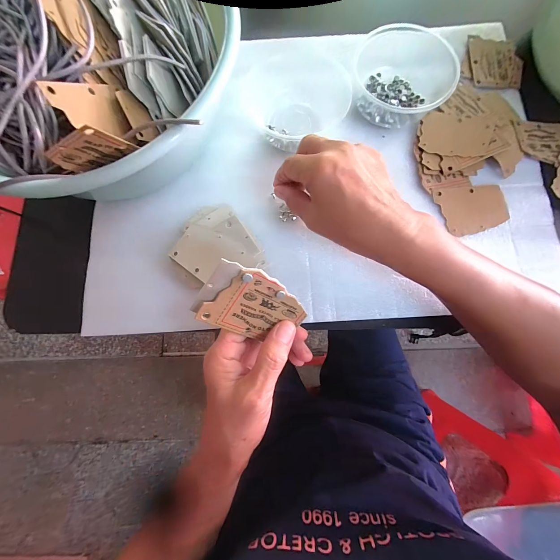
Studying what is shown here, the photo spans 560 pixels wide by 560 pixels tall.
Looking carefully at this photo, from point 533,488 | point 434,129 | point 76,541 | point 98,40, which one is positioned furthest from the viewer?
point 76,541

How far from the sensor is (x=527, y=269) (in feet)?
0.893

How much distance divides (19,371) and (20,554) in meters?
0.650

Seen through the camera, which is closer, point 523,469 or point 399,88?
point 399,88

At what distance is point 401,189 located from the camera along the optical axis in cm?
29.4

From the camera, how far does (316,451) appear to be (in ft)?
1.118

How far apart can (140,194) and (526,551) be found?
2.801 feet

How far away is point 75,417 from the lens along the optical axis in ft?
3.201

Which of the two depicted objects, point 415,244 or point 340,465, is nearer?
point 415,244

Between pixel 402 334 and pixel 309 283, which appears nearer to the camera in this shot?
pixel 309 283

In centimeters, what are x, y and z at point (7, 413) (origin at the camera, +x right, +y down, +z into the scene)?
(-105.6, 51.6, 98.5)

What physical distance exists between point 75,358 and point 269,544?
1143 millimetres

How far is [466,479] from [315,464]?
0.958 meters

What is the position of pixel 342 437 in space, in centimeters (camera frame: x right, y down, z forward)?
(8.5, 21.4, 34.7)

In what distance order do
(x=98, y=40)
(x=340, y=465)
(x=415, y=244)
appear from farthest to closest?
(x=340, y=465) > (x=98, y=40) > (x=415, y=244)

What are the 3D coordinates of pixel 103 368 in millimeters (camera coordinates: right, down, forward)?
(-698, 352, 1006)

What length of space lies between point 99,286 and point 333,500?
1.221ft

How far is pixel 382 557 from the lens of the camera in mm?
191

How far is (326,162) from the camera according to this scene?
0.192m

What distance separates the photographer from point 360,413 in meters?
0.400

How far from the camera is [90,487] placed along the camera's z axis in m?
0.909

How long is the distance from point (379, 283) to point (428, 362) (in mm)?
880

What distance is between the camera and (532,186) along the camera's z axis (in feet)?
0.953
